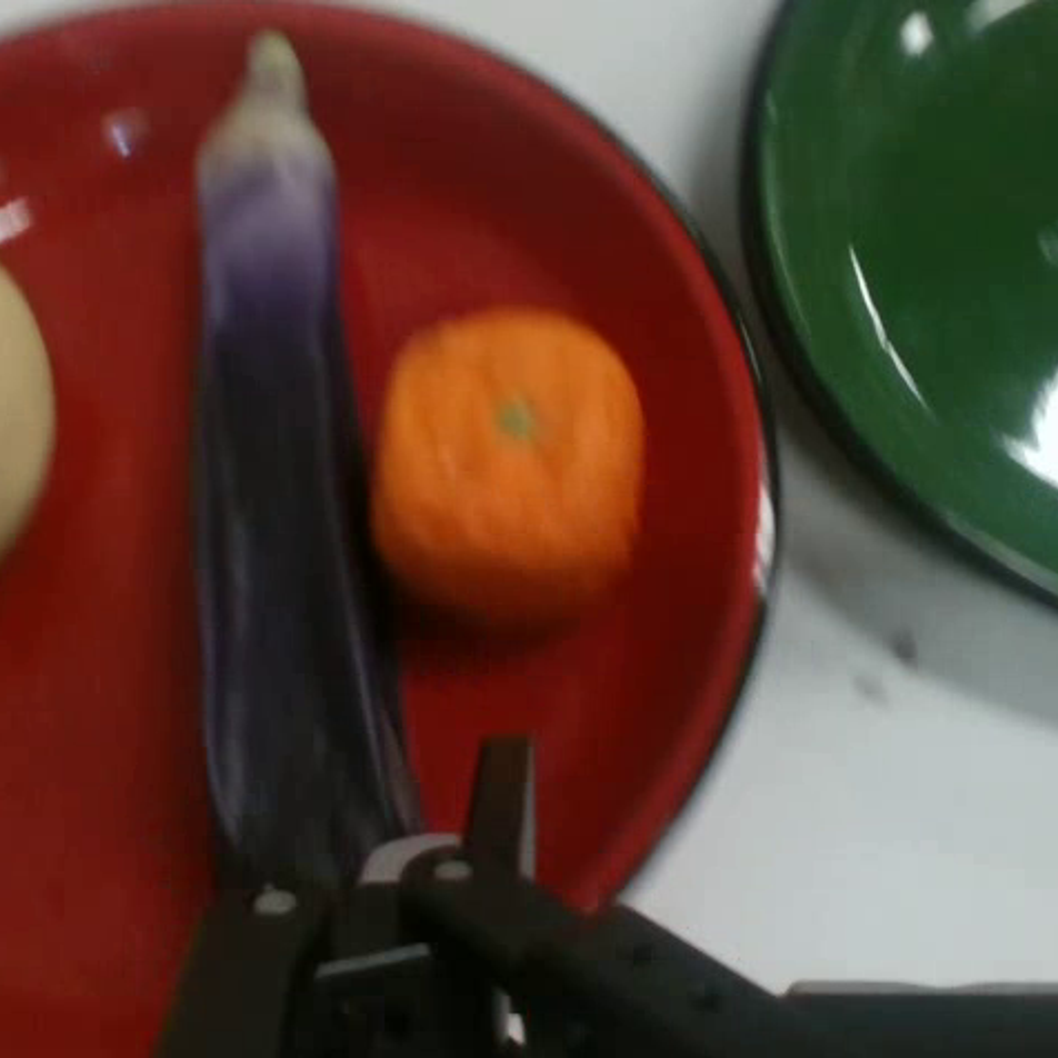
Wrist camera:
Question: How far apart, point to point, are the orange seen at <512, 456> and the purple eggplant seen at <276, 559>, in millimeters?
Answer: 50 millimeters.

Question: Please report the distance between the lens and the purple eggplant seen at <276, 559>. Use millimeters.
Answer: 257 millimeters.

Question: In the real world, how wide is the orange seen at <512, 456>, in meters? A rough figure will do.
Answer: 0.05 meters.

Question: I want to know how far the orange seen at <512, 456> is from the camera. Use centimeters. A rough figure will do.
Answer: 25 centimeters.

